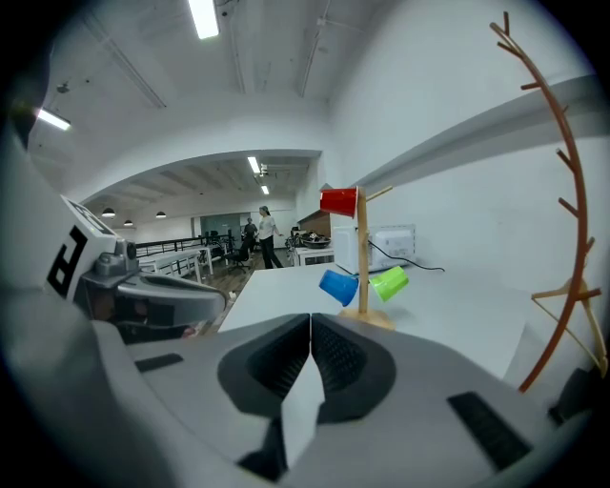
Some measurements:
(1) How much length does the red cup at [337, 200] have?
Solution: 7.4 cm
